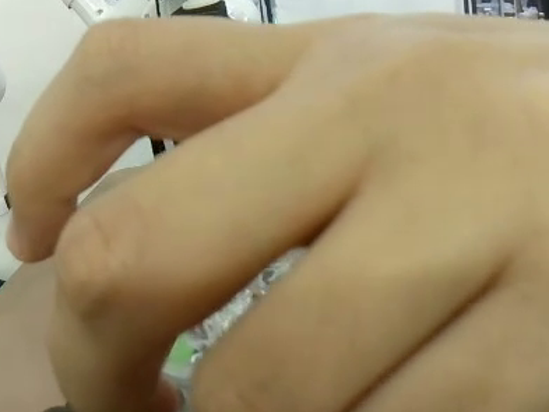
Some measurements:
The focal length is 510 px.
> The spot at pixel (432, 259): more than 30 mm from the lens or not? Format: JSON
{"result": true}
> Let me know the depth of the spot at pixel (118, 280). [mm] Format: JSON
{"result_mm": 67}
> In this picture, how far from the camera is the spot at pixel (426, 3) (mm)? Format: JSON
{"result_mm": 2100}
